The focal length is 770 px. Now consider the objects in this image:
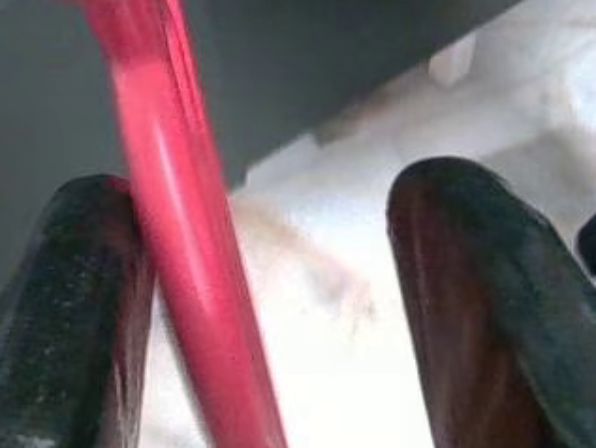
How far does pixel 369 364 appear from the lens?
87.8 cm

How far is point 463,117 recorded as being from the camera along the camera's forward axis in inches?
40.18

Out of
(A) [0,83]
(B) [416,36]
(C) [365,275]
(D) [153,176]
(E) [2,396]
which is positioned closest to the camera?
(E) [2,396]

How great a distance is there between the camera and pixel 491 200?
0.083 meters

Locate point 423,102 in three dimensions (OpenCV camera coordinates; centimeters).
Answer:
(16.7, -16.3, 103.6)

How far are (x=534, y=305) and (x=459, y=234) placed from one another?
0.013 metres

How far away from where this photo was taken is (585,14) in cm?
110.4

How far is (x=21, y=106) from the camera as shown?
48.3 cm

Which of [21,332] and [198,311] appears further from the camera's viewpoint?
[198,311]

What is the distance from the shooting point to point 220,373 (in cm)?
8.9

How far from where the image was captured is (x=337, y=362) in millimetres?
881

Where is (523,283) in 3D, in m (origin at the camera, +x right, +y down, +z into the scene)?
(0.020, 0.005, 0.070)

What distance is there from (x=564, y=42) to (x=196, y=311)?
1.091 meters

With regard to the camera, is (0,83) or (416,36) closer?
(0,83)

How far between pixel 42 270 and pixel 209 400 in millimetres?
30

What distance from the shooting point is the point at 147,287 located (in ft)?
0.276

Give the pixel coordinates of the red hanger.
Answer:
(183, 164)

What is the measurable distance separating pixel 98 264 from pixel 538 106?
3.352 feet
